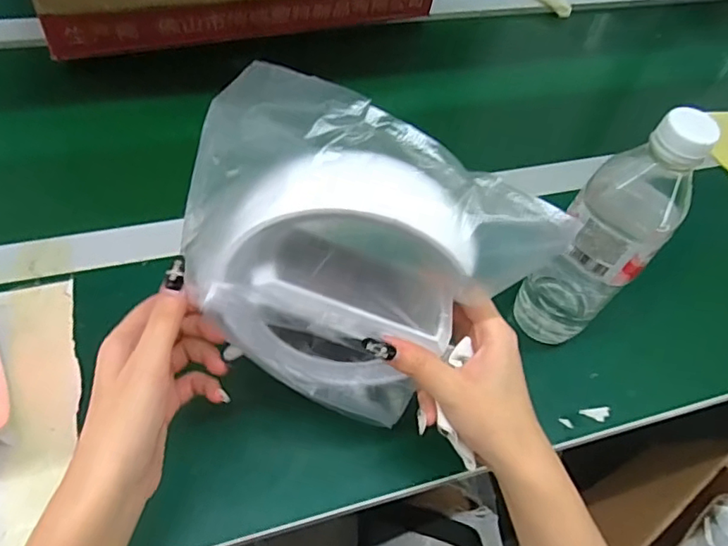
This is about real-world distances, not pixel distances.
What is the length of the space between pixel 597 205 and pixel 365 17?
0.436m

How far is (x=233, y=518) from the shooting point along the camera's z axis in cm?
40.6

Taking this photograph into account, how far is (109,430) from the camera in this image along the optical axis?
0.970 feet

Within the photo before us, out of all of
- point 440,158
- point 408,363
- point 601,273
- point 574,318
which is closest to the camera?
point 440,158

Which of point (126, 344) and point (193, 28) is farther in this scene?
point (193, 28)

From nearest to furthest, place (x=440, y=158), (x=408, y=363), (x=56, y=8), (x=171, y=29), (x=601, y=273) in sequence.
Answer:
1. (x=440, y=158)
2. (x=408, y=363)
3. (x=601, y=273)
4. (x=56, y=8)
5. (x=171, y=29)

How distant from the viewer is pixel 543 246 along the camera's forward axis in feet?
1.031

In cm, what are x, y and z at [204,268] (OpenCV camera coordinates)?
(-8.9, -0.2, 31.3)

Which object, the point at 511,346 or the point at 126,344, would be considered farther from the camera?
the point at 511,346

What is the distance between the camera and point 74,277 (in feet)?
1.562

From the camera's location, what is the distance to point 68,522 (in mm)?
283

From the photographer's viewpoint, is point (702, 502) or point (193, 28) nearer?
point (193, 28)

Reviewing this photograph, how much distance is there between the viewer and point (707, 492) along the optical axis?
0.909m

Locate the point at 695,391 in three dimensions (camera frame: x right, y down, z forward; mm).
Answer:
(286, 102, 489)

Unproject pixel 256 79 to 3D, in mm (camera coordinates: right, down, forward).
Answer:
(-62, -112, 324)

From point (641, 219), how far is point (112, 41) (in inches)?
22.60

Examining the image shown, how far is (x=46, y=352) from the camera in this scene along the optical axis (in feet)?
1.439

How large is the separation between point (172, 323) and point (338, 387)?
0.111 meters

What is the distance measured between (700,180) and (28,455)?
27.81 inches

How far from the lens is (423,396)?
0.365 meters

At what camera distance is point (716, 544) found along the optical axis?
919mm

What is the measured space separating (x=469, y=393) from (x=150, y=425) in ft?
0.608

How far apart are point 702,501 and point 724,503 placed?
0.064 meters
